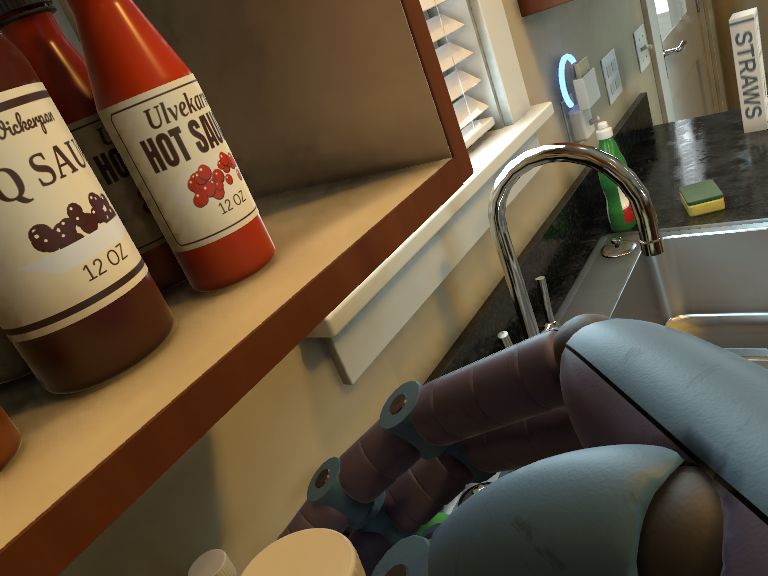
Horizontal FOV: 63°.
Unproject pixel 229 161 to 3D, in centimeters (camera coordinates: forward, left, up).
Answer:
(31.0, 7.6, 6.2)

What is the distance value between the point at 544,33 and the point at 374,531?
1.297 m

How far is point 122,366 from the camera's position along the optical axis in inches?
10.32

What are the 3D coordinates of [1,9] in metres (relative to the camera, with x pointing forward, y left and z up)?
(0.300, 0.182, 0.132)

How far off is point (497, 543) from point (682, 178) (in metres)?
1.519

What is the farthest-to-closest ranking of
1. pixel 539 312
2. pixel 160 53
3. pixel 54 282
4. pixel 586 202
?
pixel 586 202 → pixel 539 312 → pixel 160 53 → pixel 54 282

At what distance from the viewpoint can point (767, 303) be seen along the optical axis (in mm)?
1169

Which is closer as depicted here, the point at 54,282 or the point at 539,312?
the point at 54,282

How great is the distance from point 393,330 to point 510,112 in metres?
0.513

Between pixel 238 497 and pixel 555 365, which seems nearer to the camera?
pixel 555 365

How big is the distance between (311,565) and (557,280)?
3.689 ft

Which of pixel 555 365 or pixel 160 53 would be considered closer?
pixel 555 365

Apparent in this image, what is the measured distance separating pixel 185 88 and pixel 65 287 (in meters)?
0.107

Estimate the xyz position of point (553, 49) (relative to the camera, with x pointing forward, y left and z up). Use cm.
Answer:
(132.4, -35.5, 50.0)

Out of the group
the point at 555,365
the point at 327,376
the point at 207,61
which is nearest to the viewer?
the point at 555,365

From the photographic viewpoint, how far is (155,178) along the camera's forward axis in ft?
0.962

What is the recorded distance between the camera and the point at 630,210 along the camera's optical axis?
4.211ft

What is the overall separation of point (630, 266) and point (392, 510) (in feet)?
3.550

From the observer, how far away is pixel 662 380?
9.7 cm

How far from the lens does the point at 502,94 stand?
3.606ft

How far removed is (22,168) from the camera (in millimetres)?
232

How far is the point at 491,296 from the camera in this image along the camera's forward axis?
1041mm

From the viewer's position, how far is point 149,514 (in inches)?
21.68
